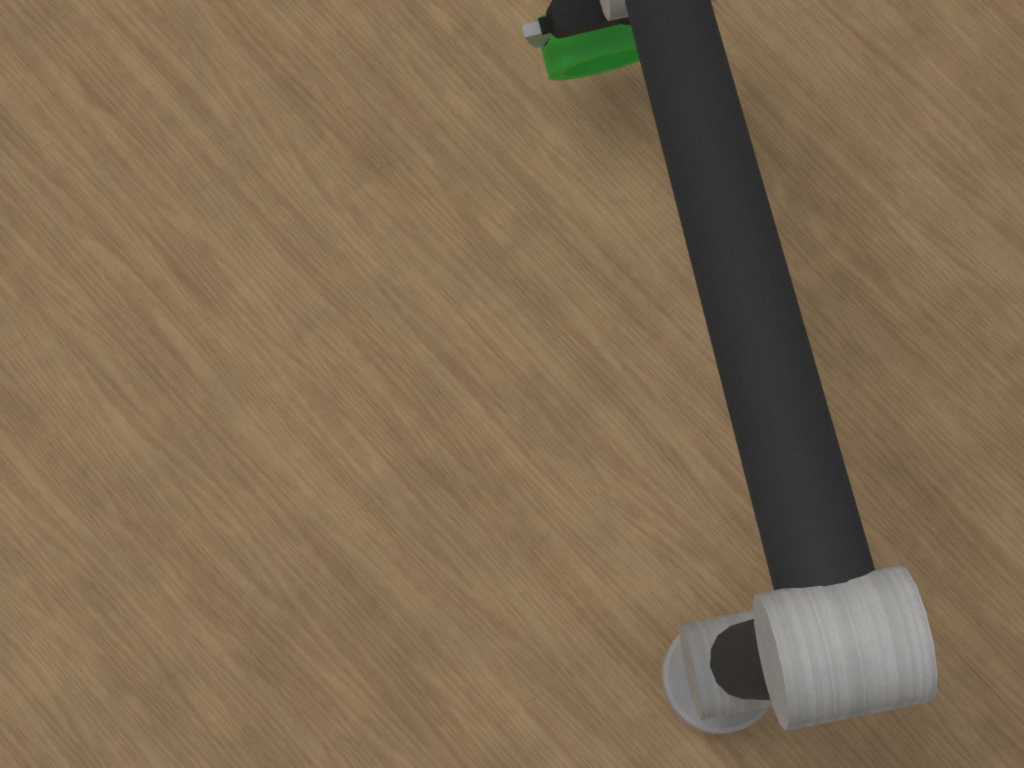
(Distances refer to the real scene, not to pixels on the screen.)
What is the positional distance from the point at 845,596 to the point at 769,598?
0.134ft

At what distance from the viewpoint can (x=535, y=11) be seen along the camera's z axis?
70.58 inches

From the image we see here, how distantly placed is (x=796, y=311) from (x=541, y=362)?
0.599m

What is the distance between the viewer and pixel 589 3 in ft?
4.759

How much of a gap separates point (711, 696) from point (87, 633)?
1.904 ft

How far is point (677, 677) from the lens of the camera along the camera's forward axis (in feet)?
5.313

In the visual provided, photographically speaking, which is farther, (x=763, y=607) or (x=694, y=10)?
(x=694, y=10)

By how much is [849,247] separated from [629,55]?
292 millimetres

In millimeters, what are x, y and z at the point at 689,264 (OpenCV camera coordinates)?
(165, -111, 1737)

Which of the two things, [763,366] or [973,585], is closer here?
[763,366]

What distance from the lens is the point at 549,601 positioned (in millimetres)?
1669

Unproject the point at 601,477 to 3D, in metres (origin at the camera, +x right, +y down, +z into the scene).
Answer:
(0.081, 0.085, 1.693)

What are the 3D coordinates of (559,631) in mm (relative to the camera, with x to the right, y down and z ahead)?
(42, 221, 1663)

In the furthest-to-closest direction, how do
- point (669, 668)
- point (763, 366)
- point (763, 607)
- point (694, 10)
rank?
1. point (669, 668)
2. point (694, 10)
3. point (763, 366)
4. point (763, 607)

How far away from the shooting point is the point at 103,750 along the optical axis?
1643 millimetres

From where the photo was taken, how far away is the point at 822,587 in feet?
3.350

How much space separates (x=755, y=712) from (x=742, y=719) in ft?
0.042

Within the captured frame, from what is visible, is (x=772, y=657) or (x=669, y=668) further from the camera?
(x=669, y=668)

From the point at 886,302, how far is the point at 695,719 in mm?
427

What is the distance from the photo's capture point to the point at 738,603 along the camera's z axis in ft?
5.472

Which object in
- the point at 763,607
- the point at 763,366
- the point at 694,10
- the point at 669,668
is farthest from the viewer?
the point at 669,668

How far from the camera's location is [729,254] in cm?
115.1

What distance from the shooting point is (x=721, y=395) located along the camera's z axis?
1.709 m
